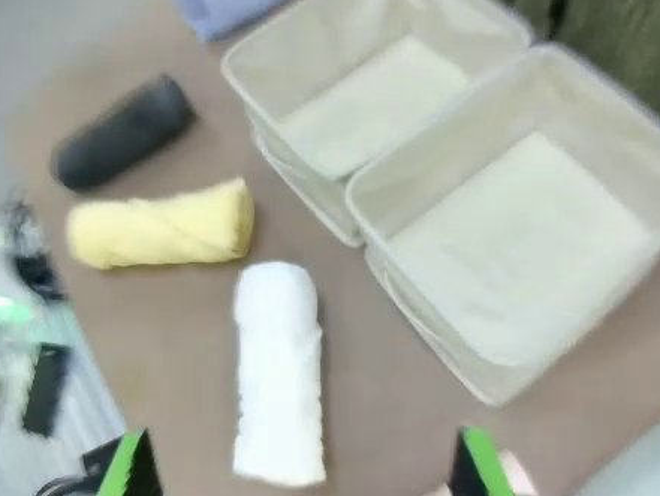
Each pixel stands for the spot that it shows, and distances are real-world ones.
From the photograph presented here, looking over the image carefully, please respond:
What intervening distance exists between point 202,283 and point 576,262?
0.423 meters

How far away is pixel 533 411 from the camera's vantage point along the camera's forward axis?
1.623 ft

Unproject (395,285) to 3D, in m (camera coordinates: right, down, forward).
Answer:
(0.063, 0.035, 0.519)

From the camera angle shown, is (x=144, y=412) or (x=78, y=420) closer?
(x=144, y=412)

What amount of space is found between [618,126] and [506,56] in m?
0.155

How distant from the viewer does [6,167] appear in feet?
6.709

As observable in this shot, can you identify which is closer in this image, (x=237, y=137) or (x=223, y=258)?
(x=223, y=258)

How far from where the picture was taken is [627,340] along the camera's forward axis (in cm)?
50.3

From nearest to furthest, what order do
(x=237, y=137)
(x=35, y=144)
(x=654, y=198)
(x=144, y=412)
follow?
(x=654, y=198), (x=144, y=412), (x=237, y=137), (x=35, y=144)

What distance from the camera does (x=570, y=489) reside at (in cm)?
45.5

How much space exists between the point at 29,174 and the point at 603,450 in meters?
0.862

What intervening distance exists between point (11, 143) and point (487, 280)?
0.775 meters

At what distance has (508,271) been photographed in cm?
55.7

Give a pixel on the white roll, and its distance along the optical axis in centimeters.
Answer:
[279,373], 48.5 centimeters

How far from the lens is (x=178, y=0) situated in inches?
28.52

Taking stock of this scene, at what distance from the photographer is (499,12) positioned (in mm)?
542

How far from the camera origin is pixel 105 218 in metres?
0.597

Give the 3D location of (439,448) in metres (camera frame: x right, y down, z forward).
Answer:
(0.109, 0.193, 0.498)
